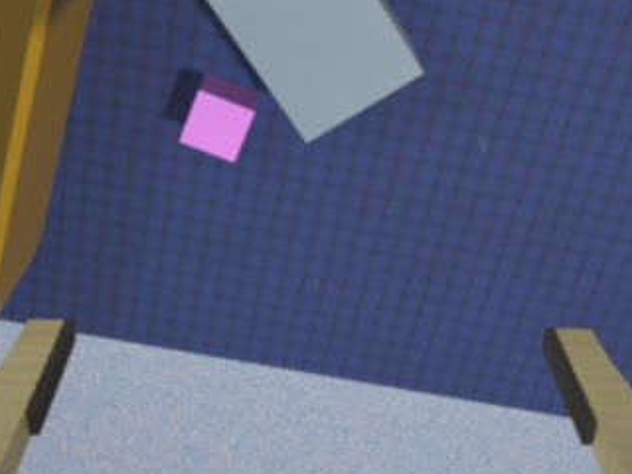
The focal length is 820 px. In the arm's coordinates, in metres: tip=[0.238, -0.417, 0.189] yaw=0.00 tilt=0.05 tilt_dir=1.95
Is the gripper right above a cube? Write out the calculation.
Cube: pixel (220, 117)
Going straight down, the gripper lands at: (310, 40)
Error right in the picture ≈ -0.041 m
Error up in the picture ≈ -0.045 m
Picture right, in the arm's axes = (cos(yaw), sin(yaw)) = (cos(0.00), sin(0.00)) = (1.000, 0.000)
Picture up, in the arm's axes = (-sin(yaw), cos(yaw)) = (0.000, 1.000)
Move = error right × picture right + error up × picture up = -0.041 × (1.000, 0.000) + (-0.045) × (0.000, 1.000) = (-0.041, -0.045) m
Target = tip + move = (0.238, -0.417) + (-0.041, -0.045) = (0.197, -0.462) m
Length of the move = √((-0.041)² + (-0.045)²) = 0.061 m
Lined up (within 0.02 m)? 0.061 ≥ 0.02, so no
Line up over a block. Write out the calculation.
Block: pixel (309, 14)
Going straight down, the gripper lands at: (310, 40)
Error right in the picture ≈ -0.001 m
Error up in the picture ≈ 0.011 m
Picture right, in the arm's axes = (cos(yaw), sin(yaw)) = (cos(0.00), sin(0.00)) = (1.000, 0.000)
Picture up, in the arm's axes = (-sin(yaw), cos(yaw)) = (0.000, 1.000)
Move = error right × picture right + error up × picture up = -0.001 × (1.000, 0.000) + 0.011 × (0.000, 1.000) = (-0.001, 0.011) m
Target = tip + move = (0.238, -0.417) + (-0.001, 0.011) = (0.237, -0.406) m
Length of the move = √((-0.001)² + 0.011²) = 0.011 m
Lined up before the move (within 0.02 m)? 0.011 < 0.02, so yes
